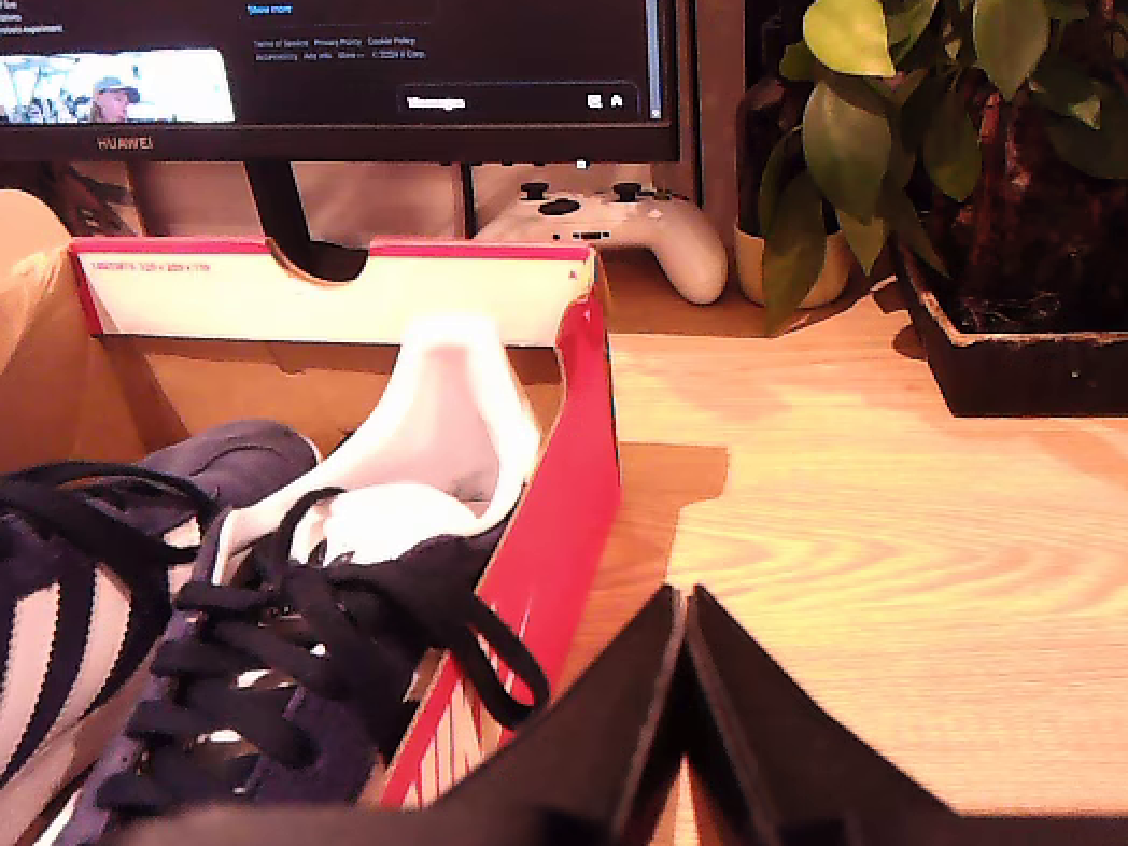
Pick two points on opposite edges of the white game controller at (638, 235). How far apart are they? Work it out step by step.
Real span ≈ 13.9 cm
Opposite edges: (518, 201), (727, 261)
Span in pixels = √((727 - 518)² + (261 - 201)²) = 217 px
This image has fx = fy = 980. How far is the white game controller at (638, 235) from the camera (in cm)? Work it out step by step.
Depth = focal length · real span / span in pixels = 980 · 13.9 / 217 = 62.8 cm
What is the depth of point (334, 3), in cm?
44.5
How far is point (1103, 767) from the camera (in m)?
0.28
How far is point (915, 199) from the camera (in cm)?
47.9
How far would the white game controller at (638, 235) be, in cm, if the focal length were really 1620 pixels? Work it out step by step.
Depth = focal length · real span / span in pixels = 1620 · 13.9 / 217 = 103.8 cm
